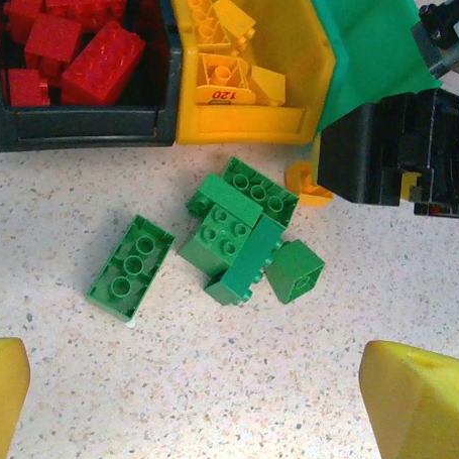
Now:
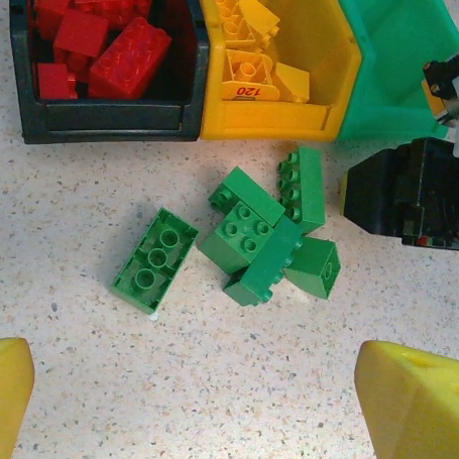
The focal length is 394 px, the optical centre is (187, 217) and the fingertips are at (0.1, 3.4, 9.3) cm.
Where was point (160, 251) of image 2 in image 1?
[136, 258]
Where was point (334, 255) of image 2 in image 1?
[311, 258]
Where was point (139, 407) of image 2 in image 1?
[117, 415]
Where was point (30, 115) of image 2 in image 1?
[0, 123]
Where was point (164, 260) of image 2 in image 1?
[141, 267]
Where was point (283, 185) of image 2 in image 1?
[260, 187]
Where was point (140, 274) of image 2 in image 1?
[116, 282]
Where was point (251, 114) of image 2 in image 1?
[227, 118]
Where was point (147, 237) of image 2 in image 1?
[123, 244]
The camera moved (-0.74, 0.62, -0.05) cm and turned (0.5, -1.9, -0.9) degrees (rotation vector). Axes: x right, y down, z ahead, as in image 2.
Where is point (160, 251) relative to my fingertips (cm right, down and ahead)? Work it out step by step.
Match in image 1: (136, 258)
Lens distortion: small
With the camera's turn undone = (136, 258) rotated by (-0.5, 1.9, 0.9) degrees = (149, 261)
Disparity in x = 149 − 160 = -11 px
Pixels from centre = 149 − 187 = -38 px
Depth = (focal length × move right − pixels from centre × move ahead) ÷ disparity = (394 × (-0.74) − (-38) × (-0.05)) ÷ (-11) = (-291.56 − 1.9) ÷ (-11) = -293.46 ÷ (-11) = 26.7 cm
Right of the camera = (x − centre x) × depth ÷ focal length = (160 − 187) × 26.7 ÷ 394 = -1.8 cm
Down from the camera = (y − centre y) × depth ÷ focal length = (251 − 217) × 26.7 ÷ 394 = 2.3 cm
From the fingertips = (right, down, depth) − fingertips = (-1.8, 2.3, 26.7) − (0.1, 3.4, 9.3) = (-1.9, -1.1, 17.4) cm
Would the fingertips close on that exact spot? no
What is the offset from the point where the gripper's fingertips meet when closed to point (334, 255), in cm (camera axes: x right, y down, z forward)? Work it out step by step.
Match in image 1: (311, 258)
Lens distortion: small
With the camera's turn undone = (311, 258) rotated by (-0.5, 1.9, 0.9) degrees = (325, 264)
Disparity in x = 325 − 334 = -9 px, too small to triangulate
Depth by eye ≈ 29.2 cm
Right of the camera = (x − centre x) × depth ÷ focal length = (334 − 187) × 29.2 ÷ 394 = 10.9 cm
Down from the camera = (y − centre y) × depth ÷ focal length = (255 − 217) × 29.2 ÷ 394 = 2.8 cm
From the fingertips = (right, down, depth) − fingertips = (10.9, 2.8, 29.2) − (0.1, 3.4, 9.3) = (10.8, -0.6, 19.9) cm
Would the fingertips close on that exact spot? no
